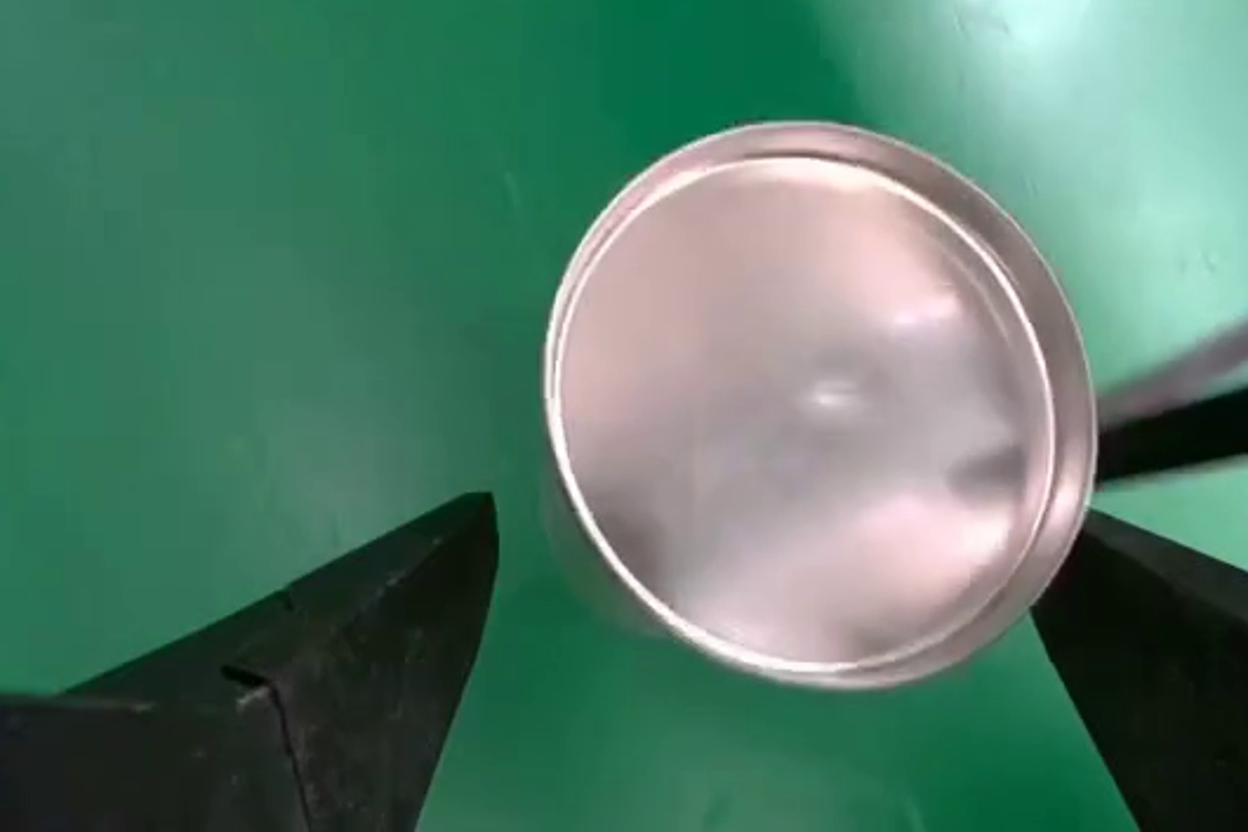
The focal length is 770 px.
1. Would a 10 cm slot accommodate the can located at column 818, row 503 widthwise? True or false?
true
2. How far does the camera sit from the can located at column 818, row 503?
89 mm or so.
